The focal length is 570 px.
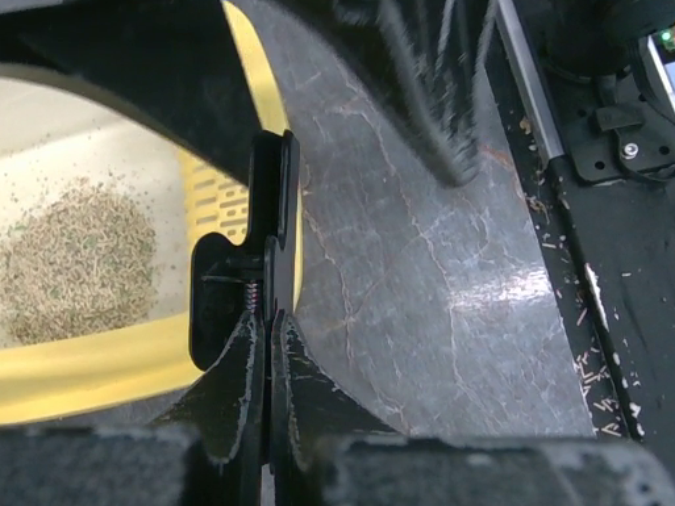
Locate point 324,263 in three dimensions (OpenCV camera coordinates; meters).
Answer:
(-0.011, 0.008, 0.424)

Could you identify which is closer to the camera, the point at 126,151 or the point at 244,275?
the point at 244,275

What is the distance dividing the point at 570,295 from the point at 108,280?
1.105 ft

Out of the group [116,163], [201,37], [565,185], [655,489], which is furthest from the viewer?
[116,163]

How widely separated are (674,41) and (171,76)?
1.285 ft

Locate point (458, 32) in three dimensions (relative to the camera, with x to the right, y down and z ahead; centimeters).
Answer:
(3.1, -5.7, 14.9)

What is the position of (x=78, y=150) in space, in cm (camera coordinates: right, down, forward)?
(-22.8, -9.1, 47.9)

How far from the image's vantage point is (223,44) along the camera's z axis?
197mm

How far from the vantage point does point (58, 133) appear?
19.11 inches

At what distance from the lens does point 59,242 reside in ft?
1.430

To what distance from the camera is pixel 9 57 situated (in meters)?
0.142

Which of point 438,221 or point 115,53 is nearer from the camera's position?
point 115,53

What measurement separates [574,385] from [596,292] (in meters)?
0.063

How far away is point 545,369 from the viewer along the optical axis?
15.16 inches

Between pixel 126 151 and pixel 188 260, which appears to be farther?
pixel 126 151

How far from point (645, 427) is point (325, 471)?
389 millimetres

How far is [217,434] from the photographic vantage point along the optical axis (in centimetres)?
7.3

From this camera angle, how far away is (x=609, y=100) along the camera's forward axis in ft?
1.347

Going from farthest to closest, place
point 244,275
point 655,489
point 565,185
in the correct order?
point 565,185 > point 244,275 > point 655,489

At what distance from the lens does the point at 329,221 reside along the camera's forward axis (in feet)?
1.415

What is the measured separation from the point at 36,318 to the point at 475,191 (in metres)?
0.354

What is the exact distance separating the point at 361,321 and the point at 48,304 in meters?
0.246

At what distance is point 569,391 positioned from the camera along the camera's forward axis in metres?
0.380
